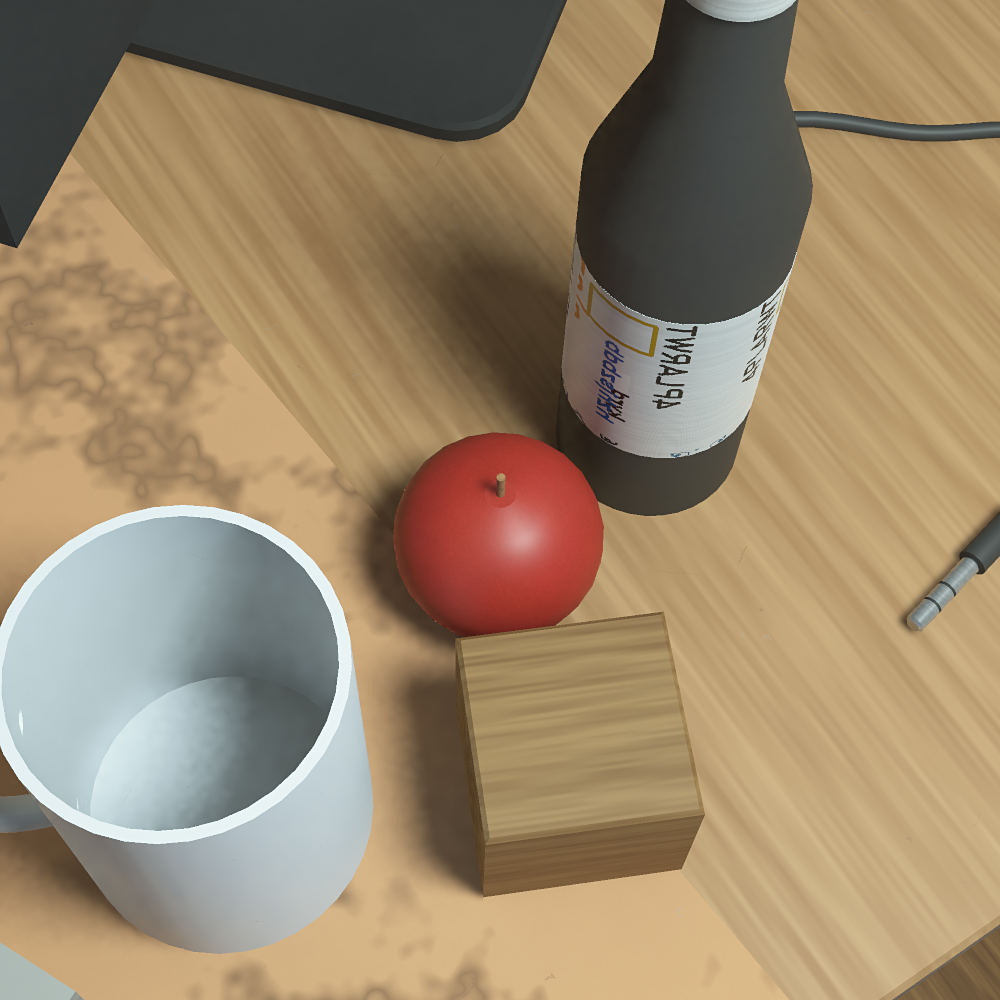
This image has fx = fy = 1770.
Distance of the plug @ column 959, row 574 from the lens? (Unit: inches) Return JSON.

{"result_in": 21.8}

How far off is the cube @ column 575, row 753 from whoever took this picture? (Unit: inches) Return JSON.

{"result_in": 18.5}

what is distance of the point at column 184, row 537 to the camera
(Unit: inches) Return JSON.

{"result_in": 17.6}

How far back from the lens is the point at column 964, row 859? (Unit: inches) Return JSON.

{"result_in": 20.5}

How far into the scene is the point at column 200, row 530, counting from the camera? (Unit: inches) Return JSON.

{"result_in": 17.4}

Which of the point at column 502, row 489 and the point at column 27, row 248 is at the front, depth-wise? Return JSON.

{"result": "point at column 502, row 489"}

